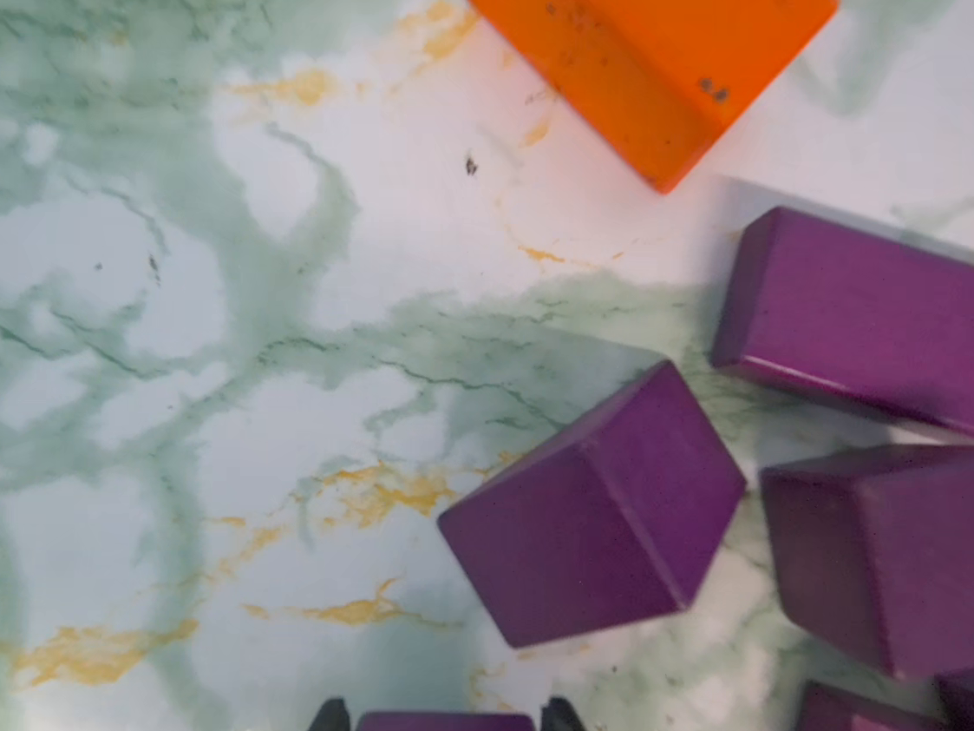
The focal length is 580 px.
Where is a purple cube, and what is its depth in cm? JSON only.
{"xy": [583, 538], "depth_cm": 9.7}
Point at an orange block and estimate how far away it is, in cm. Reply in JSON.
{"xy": [658, 10], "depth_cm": 9.5}
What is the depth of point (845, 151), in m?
0.12
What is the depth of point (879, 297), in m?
0.11
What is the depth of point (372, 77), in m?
0.12
